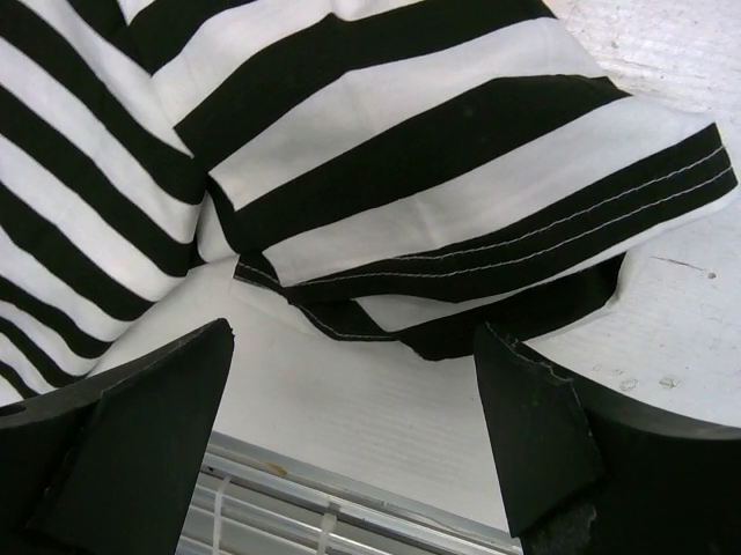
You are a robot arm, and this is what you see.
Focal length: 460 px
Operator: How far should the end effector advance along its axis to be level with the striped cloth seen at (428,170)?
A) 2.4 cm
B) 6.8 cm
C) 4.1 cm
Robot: A
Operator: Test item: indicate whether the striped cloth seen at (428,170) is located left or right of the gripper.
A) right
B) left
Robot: A
